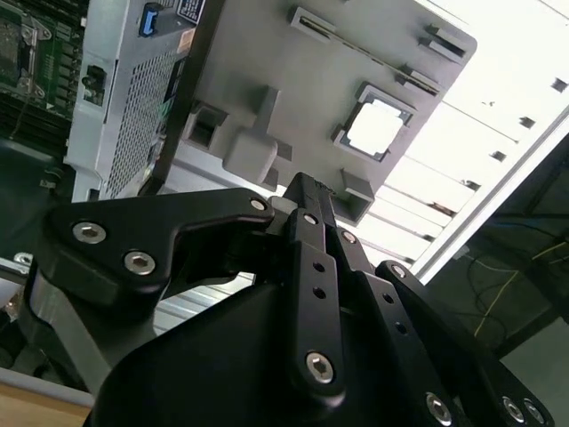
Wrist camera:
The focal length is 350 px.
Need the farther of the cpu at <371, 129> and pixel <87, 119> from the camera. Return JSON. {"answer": "cpu at <371, 129>"}
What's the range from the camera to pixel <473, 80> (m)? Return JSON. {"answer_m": 0.330}
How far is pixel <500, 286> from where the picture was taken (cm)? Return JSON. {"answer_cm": 152.0}
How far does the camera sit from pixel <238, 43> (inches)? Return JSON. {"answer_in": 12.4}
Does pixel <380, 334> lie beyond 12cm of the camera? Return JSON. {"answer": false}
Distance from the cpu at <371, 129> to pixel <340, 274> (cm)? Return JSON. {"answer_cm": 25.5}
